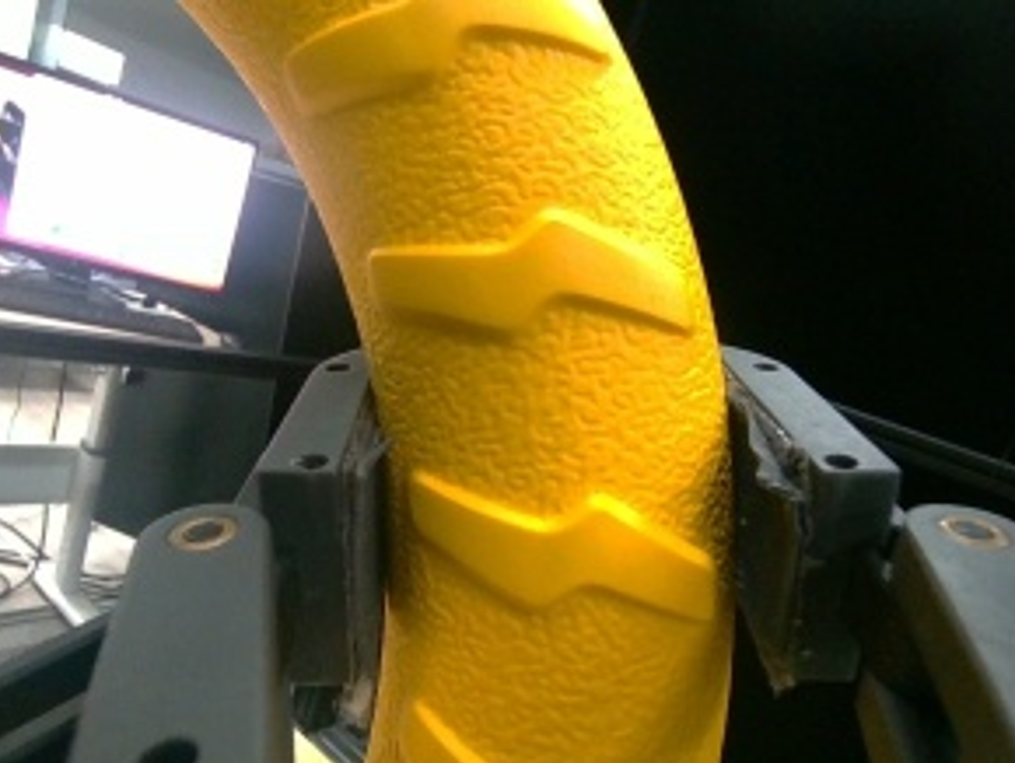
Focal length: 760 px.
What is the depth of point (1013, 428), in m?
0.951
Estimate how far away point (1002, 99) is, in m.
0.971
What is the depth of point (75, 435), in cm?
197.5
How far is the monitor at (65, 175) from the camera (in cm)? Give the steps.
Physical size: about 38.2 cm
Endpoints: (37, 260), (96, 84)
Size in pixels = sqrt((96 - 37)^2 + (260 - 84)^2) = 186 px
Distance = focal length * physical size / size in pixels = 760 * 38.2 / 186 = 156.1 cm
